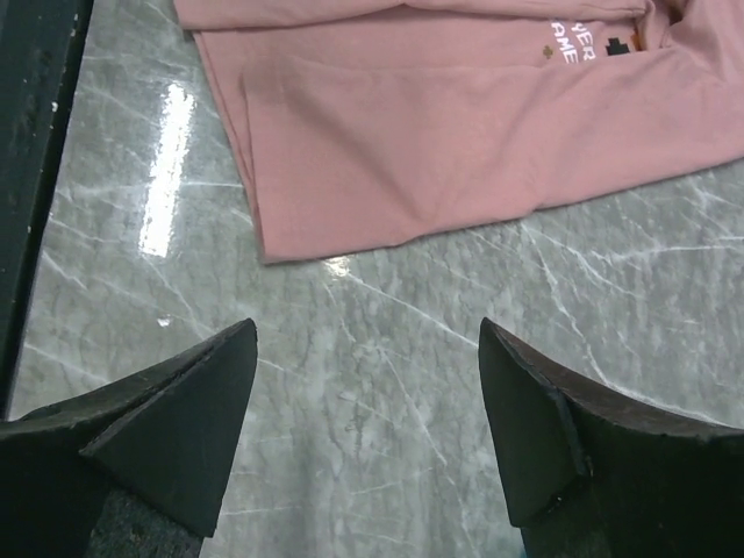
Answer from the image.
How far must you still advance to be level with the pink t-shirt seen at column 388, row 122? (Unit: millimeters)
220 millimeters from the fingertips.

